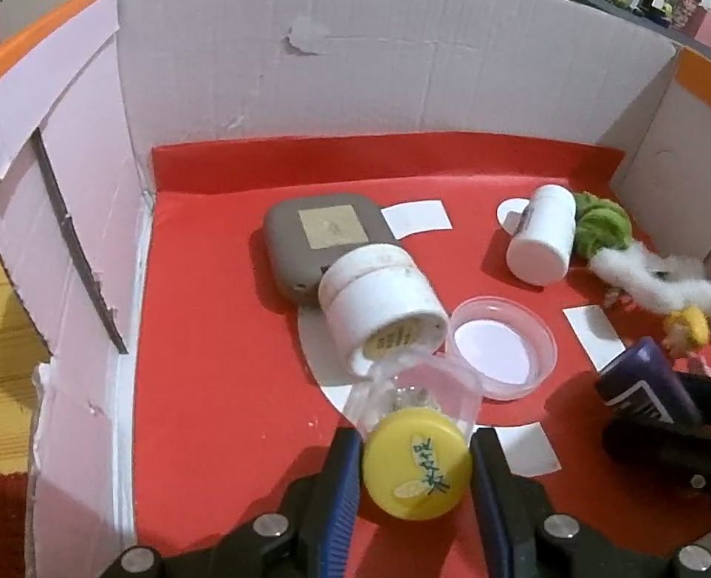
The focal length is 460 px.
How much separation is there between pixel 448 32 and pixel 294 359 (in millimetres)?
150

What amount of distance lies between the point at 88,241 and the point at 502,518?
0.128 metres

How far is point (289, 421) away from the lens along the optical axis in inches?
5.35

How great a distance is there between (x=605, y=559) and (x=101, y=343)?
0.476 ft

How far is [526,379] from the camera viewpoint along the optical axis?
0.495ft

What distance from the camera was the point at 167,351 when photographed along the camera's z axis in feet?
0.490

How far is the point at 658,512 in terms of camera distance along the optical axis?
11.6cm

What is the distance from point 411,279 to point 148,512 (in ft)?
0.347

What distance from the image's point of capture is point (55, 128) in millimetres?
92

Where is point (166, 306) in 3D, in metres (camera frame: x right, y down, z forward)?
(-0.072, 0.006, 0.161)

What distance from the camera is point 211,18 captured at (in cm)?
14.5

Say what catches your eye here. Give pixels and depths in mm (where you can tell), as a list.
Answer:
- cardboard box [215, 406]: 137 mm
- yellow lid [416, 465]: 106 mm
- white bottle [544, 240]: 172 mm
- clear round lid [500, 347]
- grey case [326, 240]: 163 mm

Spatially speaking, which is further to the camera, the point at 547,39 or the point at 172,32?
the point at 547,39

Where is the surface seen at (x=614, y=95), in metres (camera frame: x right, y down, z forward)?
(0.137, -0.110, 0.202)

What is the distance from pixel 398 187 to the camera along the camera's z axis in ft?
0.715

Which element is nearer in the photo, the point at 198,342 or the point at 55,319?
the point at 55,319

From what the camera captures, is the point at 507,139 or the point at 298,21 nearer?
the point at 298,21

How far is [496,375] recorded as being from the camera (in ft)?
0.494
